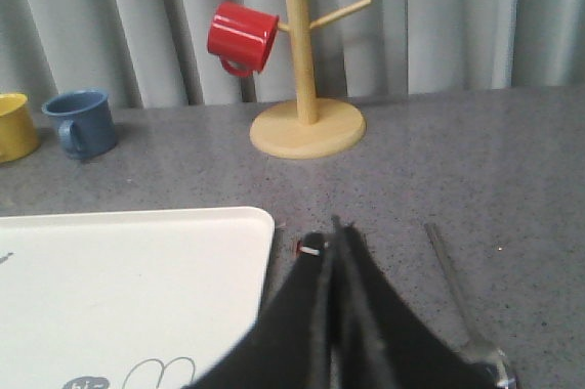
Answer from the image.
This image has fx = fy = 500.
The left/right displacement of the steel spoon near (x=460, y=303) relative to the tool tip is 0.099 m to the right.
